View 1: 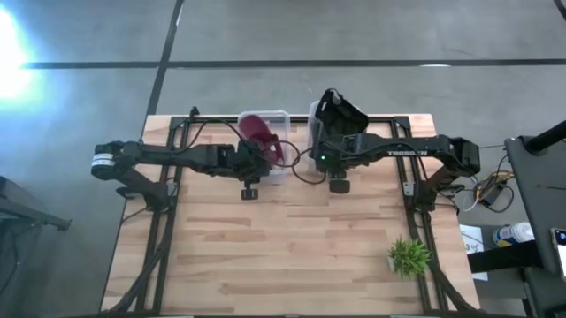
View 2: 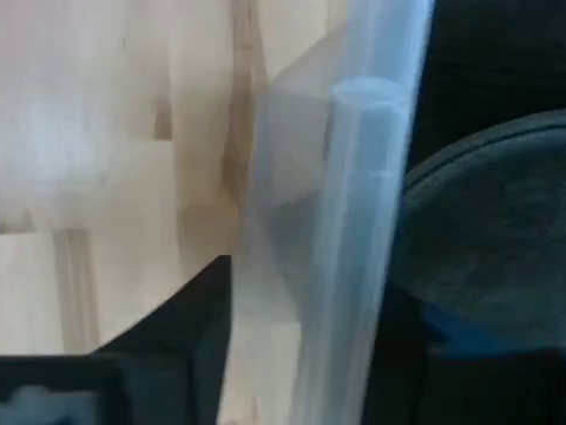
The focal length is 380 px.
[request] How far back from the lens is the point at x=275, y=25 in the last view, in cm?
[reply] 21 centimetres.
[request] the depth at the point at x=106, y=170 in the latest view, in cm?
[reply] 19 centimetres.
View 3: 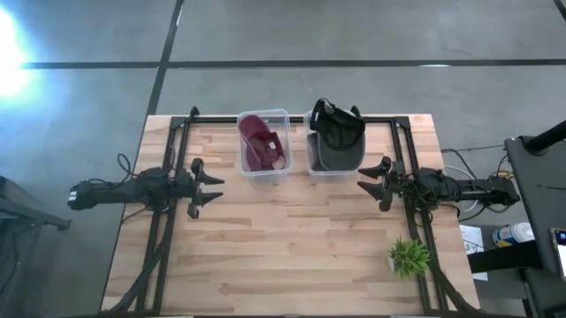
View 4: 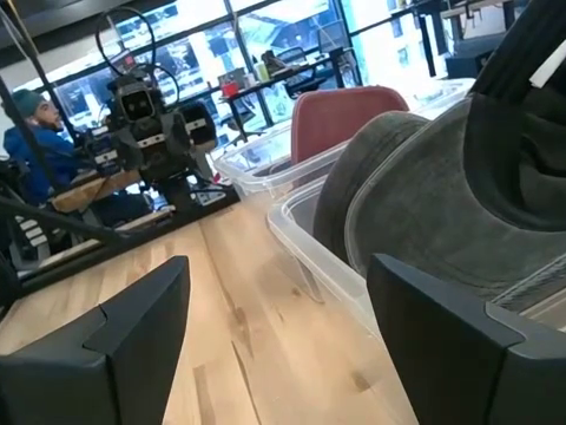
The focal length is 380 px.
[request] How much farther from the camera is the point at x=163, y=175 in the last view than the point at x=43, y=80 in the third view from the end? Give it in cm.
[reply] 52 centimetres.
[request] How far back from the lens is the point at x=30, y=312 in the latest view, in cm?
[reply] 61 centimetres.
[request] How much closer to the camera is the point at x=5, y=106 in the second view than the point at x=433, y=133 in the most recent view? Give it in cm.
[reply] 8 centimetres.
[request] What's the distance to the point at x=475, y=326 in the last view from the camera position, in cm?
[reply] 7 centimetres.
